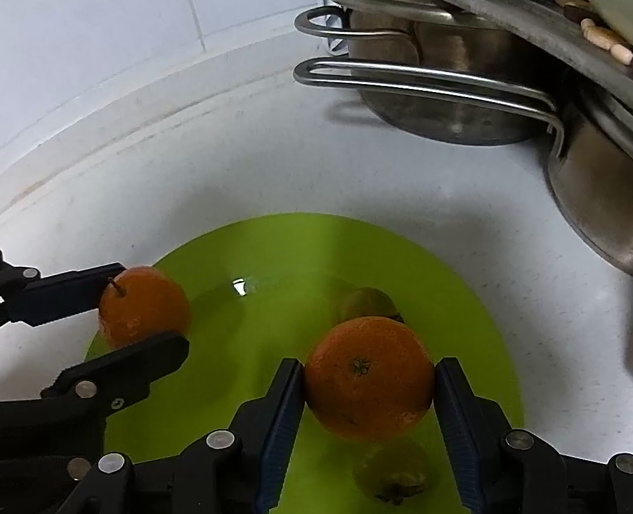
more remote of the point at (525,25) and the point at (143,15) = point at (143,15)
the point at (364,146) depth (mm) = 274
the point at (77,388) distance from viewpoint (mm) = 95
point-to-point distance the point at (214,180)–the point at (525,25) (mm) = 230
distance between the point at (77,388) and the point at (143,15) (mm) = 338
